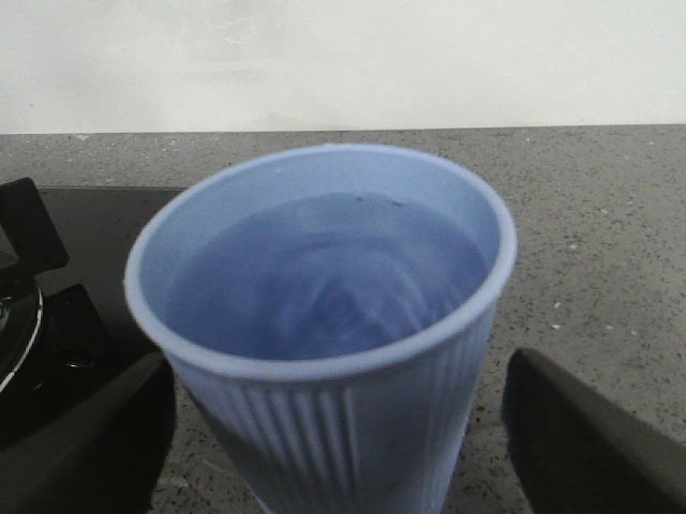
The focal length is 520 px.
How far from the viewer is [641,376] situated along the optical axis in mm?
208

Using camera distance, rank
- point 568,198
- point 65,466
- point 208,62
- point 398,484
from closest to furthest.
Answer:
point 65,466 → point 398,484 → point 568,198 → point 208,62

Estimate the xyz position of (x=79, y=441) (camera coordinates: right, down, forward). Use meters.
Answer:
(-0.039, 0.029, 0.077)

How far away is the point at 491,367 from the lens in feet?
0.712

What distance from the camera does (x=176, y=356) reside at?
92mm

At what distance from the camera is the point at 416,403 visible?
0.096 meters

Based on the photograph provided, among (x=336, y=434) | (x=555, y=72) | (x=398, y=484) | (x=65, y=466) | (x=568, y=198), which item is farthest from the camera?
(x=555, y=72)

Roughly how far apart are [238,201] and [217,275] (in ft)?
0.071

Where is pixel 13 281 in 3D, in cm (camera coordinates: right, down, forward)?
(-16.4, 1.7, 26.1)

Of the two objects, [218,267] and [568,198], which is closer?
[218,267]

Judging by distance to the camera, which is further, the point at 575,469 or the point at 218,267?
the point at 218,267

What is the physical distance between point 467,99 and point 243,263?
0.285 meters

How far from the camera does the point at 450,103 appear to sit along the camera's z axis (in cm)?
38.8

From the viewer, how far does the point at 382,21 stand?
1.196 feet

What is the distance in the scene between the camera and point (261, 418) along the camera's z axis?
0.093 m

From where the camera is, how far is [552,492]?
0.095 m

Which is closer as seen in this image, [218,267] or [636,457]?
[636,457]

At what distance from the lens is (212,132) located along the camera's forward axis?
433mm

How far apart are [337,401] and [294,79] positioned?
0.346 m

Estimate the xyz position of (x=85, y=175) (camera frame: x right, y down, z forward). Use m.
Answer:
(-0.195, -0.053, 0.393)

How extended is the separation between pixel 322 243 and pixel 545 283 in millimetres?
145

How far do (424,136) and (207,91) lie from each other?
17.4cm

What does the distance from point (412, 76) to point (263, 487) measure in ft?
1.069
